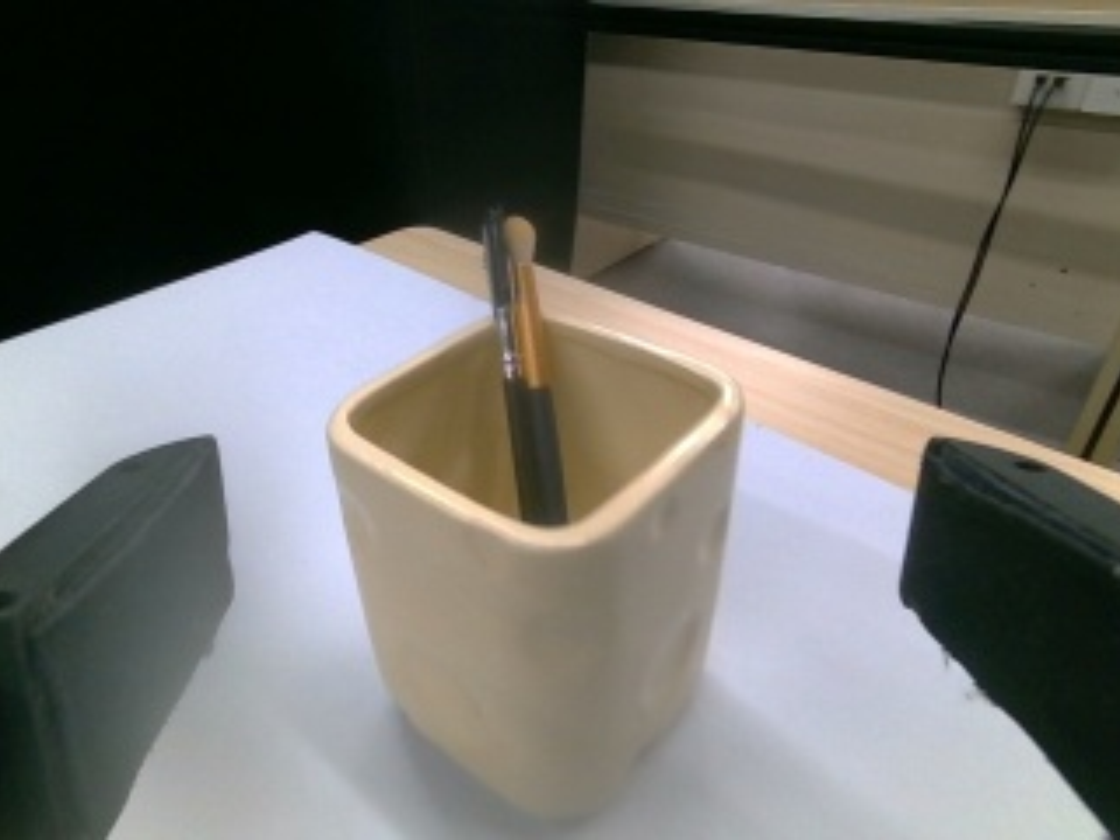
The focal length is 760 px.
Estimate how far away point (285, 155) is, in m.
0.89
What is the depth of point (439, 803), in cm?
21.7
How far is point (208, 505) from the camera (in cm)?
8.6
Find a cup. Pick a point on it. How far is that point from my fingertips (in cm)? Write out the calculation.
Where the fingertips would meet: pixel (559, 462), depth ≈ 11.2 cm
Cup: pixel (540, 624), depth ≈ 15.8 cm
Forward = object depth - fingertip depth = 15.8 - 11.2 = 4.6 cm
Right of the fingertips ≈ 0.0 cm
Down from the fingertips ≈ 3.7 cm
Straight-line distance = √(forward² + right² + down²) = √(4.6² + 0.0² + 3.7²) = 5.9 cm
